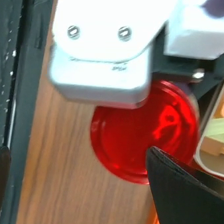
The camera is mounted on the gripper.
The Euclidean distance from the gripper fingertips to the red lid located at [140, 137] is 1.4 inches.
